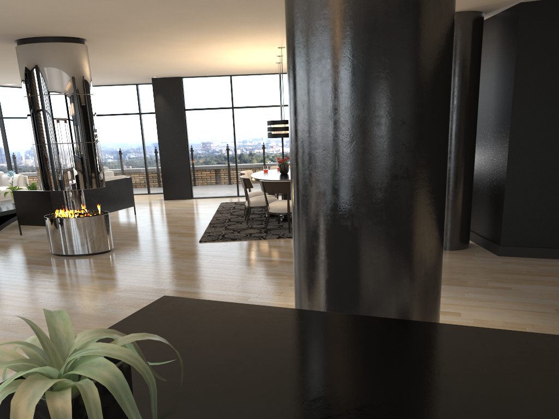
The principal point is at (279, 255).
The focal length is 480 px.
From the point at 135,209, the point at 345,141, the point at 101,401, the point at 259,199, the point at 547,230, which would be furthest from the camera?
the point at 135,209

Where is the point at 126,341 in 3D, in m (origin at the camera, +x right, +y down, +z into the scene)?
(-0.26, 0.14, 0.81)

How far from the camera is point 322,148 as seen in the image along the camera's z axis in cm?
222

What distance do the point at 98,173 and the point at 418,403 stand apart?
6.20 m

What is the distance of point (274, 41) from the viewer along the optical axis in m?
6.72

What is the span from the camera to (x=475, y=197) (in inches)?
249

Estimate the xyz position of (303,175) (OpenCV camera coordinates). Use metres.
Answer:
(0.12, -0.38, 2.31)

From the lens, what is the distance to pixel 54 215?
21.9 ft

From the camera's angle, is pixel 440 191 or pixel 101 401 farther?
pixel 440 191

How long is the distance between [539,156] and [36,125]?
6.00 m

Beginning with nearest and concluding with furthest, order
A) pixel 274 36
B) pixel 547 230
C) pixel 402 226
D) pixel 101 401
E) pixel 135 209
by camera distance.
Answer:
pixel 101 401
pixel 402 226
pixel 547 230
pixel 274 36
pixel 135 209

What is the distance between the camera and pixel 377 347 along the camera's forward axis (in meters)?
1.16

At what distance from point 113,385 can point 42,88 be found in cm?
626

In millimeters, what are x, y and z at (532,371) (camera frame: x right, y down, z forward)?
(533, 245, 1016)

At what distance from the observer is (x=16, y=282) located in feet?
17.8

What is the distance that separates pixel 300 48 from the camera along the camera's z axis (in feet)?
7.08

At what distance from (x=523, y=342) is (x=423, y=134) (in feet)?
4.52

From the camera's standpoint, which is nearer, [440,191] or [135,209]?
[440,191]

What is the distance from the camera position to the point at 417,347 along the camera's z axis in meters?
1.14

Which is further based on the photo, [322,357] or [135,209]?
[135,209]

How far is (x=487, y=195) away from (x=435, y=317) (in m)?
3.88

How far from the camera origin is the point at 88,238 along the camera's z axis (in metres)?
6.44

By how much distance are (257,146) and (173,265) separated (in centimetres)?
601
